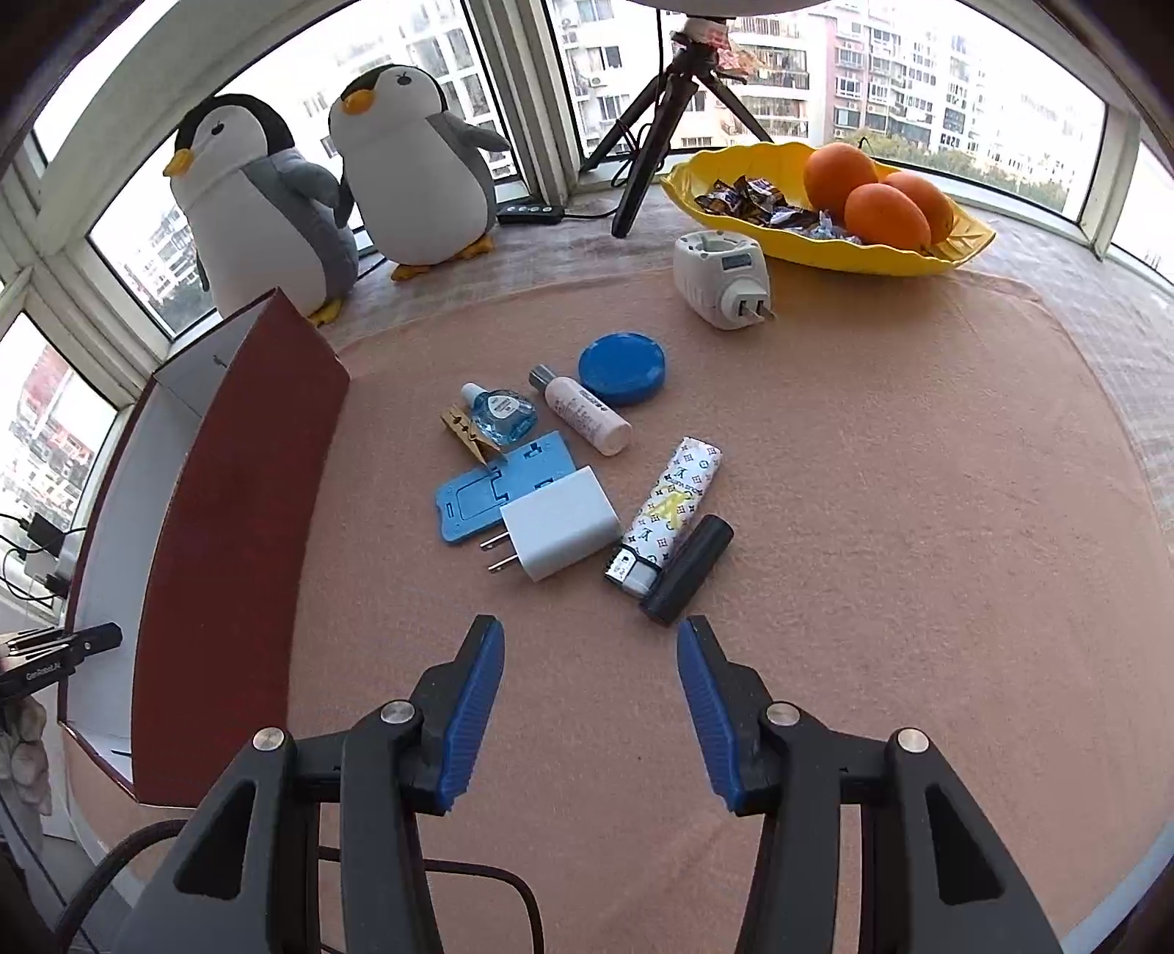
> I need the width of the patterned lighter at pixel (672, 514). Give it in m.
About 0.023 m
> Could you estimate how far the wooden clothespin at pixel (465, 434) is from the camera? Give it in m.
About 0.243 m
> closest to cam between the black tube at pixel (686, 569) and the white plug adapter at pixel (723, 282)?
The black tube
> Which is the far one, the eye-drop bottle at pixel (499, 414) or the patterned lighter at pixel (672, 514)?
The eye-drop bottle
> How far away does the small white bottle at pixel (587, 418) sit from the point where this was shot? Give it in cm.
About 22.6 cm
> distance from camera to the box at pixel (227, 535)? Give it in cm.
About 18.0 cm
